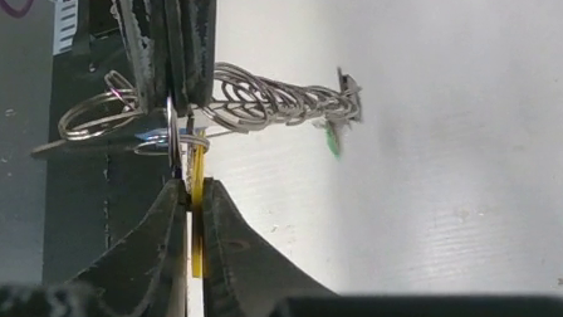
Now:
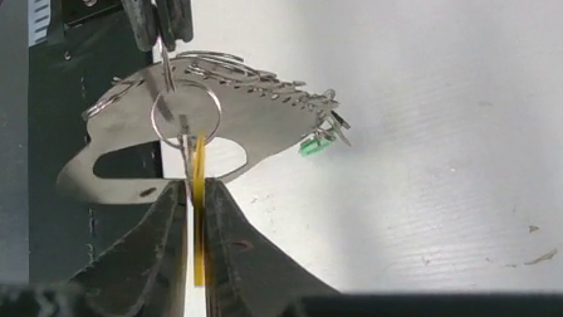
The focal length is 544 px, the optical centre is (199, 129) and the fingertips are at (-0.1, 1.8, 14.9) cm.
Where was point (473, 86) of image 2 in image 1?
[506, 126]
